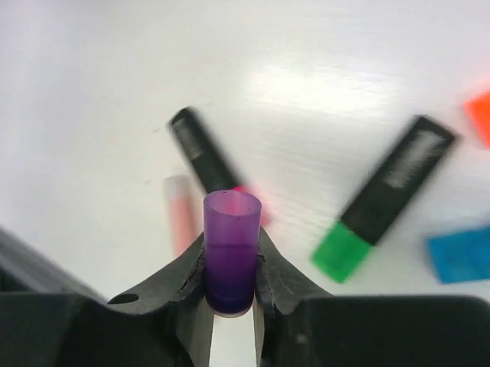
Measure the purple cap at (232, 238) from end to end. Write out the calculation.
Physical size ≈ 3.8 cm
Edges: (232, 190), (232, 315)
Size in the image = 315 − 190 = 125 px
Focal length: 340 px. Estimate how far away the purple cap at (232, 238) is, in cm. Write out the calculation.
Distance from the camera = focal length × physical size / size in the image = 340 × 3.8 / 125 = 10.3 cm
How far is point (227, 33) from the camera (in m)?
0.243
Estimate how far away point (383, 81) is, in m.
0.192
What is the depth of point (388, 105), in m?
0.192
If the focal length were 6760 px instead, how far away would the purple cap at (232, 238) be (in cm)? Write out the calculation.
Distance from the camera = focal length × physical size / size in the image = 6760 × 3.8 / 125 = 205.5 cm
